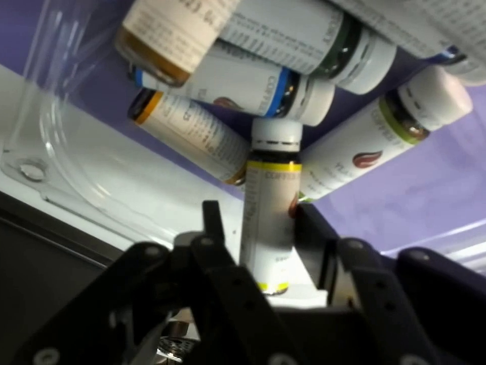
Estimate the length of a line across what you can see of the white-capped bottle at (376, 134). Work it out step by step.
True size ≈ 2.4 cm
Edge pixels: (361, 109), (391, 158)
Size in pixels = √((391 − 361)² + (158 − 109)²) = 57 px
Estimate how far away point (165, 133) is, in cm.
16.3
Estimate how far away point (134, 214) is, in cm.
27.1
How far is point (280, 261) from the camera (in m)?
0.166
